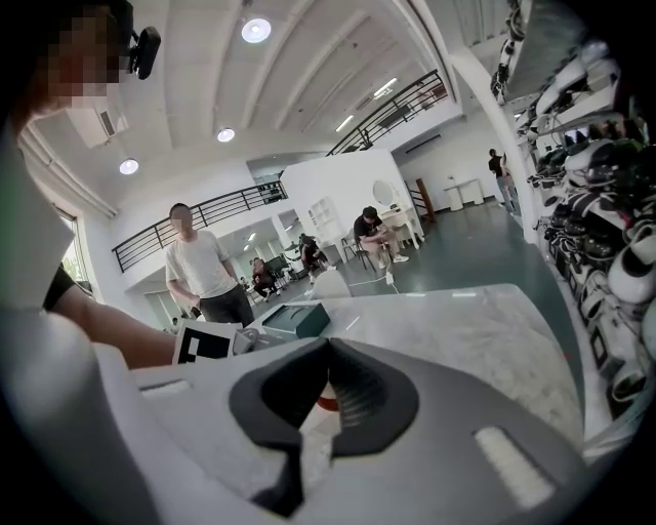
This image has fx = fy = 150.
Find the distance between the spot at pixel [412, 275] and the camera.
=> 2.03 metres
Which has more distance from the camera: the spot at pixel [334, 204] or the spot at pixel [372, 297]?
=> the spot at pixel [334, 204]
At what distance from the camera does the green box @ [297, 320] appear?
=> 0.50 metres
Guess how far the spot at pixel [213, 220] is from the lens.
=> 4.14 metres
